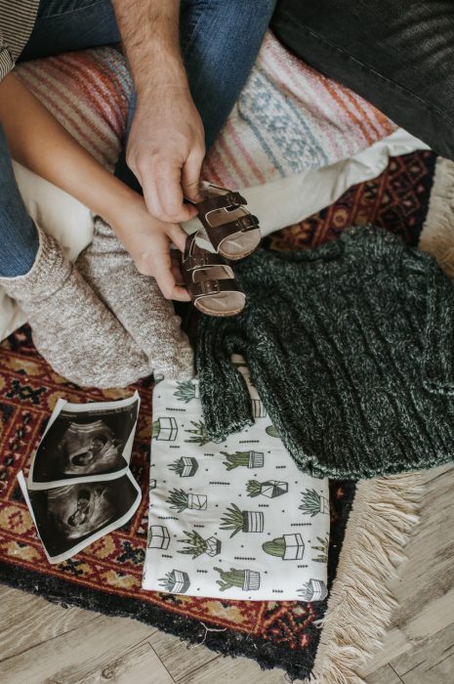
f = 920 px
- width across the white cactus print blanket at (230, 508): 214 millimetres.
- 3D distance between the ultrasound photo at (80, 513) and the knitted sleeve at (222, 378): 234 millimetres.
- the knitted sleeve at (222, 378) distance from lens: 1128 millimetres.
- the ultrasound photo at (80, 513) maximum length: 130 millimetres.
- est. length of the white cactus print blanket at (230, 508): 302 millimetres.
